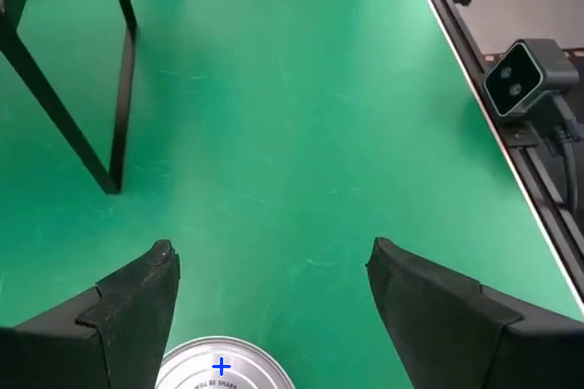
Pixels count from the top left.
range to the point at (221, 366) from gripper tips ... 9 centimeters
